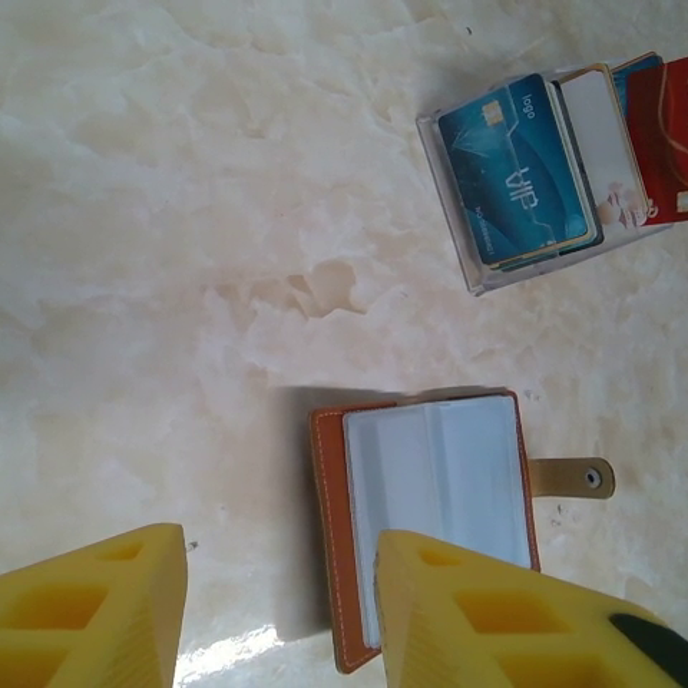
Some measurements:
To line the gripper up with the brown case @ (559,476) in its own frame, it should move 6.1 inches to the right and 5.0 inches down.
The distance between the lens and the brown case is 12.2 inches.
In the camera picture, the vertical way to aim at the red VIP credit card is up.
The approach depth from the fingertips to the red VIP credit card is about 9.4 inches.
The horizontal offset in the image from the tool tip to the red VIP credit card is 8.0 inches to the right.
